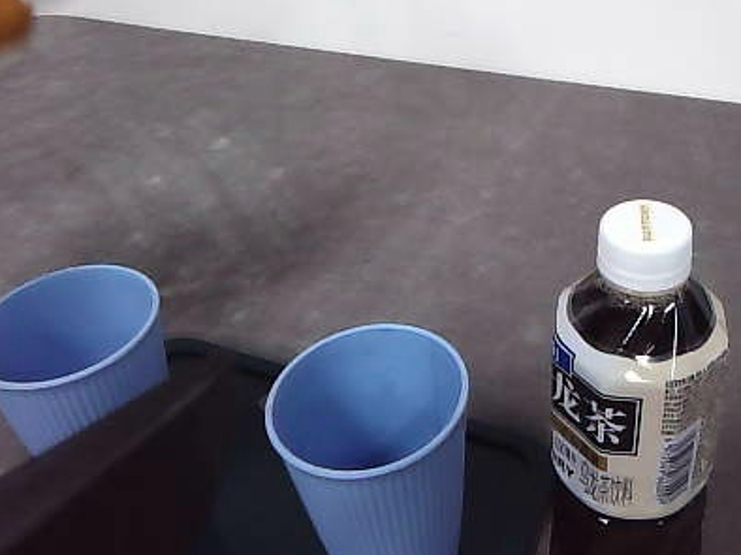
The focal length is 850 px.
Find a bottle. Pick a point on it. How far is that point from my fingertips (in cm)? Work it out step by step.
Where the fingertips would meet: pixel (497, 376), depth ≈ 12.3 cm
Bottle: pixel (640, 330), depth ≈ 27.7 cm
Forward = object depth - fingertip depth = 27.7 - 12.3 = 15.4 cm
Right of the fingertips ≈ 4.8 cm
Down from the fingertips ≈ 2.2 cm
Straight-line distance = √(forward² + right² + down²) = √(15.4² + 4.8² + 2.2²) = 16.3 cm
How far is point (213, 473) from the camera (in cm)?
11.4
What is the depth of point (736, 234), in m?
0.600
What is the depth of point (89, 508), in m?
0.085
